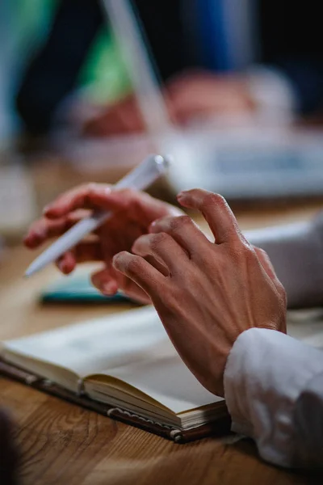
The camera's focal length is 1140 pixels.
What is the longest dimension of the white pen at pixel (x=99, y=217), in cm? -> 13.0 cm
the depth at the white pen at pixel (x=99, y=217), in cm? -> 82.6 cm
